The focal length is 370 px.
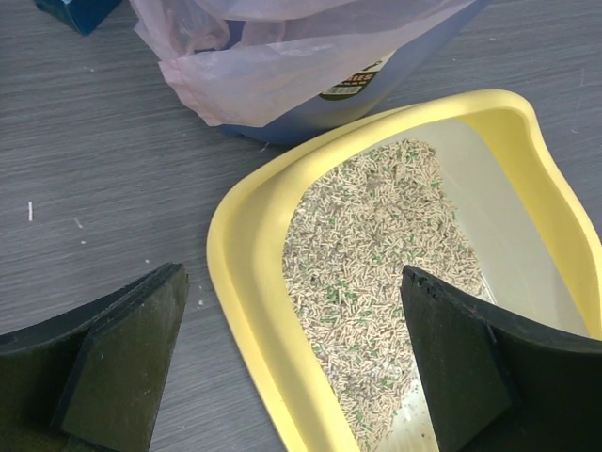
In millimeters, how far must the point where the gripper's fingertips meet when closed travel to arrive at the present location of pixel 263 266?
56

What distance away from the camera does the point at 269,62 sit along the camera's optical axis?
0.14 m

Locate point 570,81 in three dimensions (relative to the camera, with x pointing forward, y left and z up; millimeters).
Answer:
(476, -350, 191)

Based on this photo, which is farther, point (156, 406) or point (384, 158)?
point (384, 158)

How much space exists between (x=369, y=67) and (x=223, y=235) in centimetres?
14.4

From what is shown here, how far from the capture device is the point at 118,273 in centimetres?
31.9

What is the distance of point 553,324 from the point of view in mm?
348

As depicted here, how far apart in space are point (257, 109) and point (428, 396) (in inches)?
5.05

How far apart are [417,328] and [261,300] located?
10.6 cm

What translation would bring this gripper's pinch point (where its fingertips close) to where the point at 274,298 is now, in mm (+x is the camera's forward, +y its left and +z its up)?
(55, 12, -21)

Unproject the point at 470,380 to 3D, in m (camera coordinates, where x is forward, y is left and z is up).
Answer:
(0.090, -0.041, -0.038)

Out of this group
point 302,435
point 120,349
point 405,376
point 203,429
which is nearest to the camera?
point 120,349

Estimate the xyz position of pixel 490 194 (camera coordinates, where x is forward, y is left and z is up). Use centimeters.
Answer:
(34.7, -17.8, 3.2)

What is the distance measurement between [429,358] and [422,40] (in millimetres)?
165

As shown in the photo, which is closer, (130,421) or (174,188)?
(130,421)

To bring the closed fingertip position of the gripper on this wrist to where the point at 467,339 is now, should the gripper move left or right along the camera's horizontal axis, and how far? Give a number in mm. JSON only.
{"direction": "right", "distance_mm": 45}

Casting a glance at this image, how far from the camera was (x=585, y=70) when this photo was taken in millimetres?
486

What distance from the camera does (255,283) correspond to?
0.696ft

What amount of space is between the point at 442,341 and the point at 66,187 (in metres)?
0.33

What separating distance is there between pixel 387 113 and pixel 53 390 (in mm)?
287

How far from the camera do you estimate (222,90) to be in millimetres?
149

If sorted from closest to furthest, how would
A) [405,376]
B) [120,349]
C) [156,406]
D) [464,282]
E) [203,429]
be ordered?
[120,349], [156,406], [203,429], [405,376], [464,282]

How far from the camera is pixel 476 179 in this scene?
353 millimetres

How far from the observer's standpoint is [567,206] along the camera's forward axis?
0.902 feet

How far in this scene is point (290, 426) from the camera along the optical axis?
0.25m

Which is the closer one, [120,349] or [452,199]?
[120,349]

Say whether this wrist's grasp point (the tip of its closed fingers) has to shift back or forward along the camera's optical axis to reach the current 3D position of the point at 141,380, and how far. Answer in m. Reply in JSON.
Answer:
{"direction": "back", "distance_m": 0.043}
